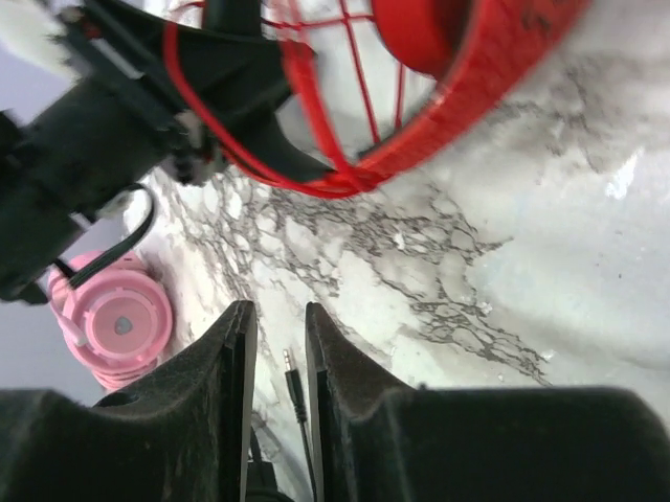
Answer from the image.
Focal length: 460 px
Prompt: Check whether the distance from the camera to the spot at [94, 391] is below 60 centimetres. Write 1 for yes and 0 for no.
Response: 0

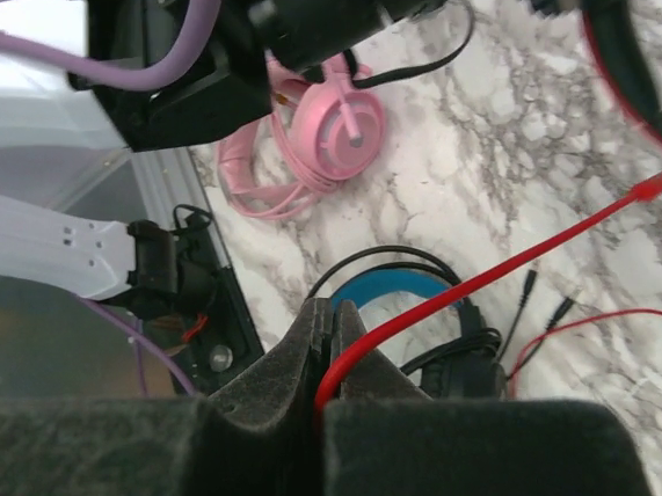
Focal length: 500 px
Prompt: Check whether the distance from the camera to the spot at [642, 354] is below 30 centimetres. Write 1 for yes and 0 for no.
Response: 0

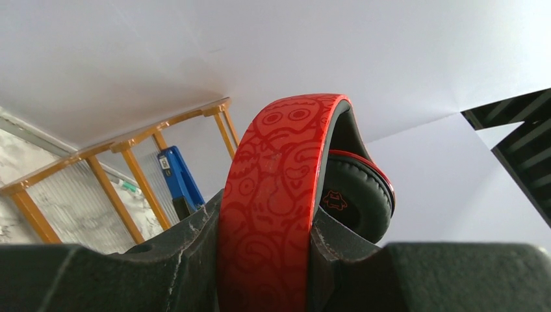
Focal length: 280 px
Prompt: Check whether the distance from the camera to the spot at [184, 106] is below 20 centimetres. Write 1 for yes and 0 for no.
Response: 0

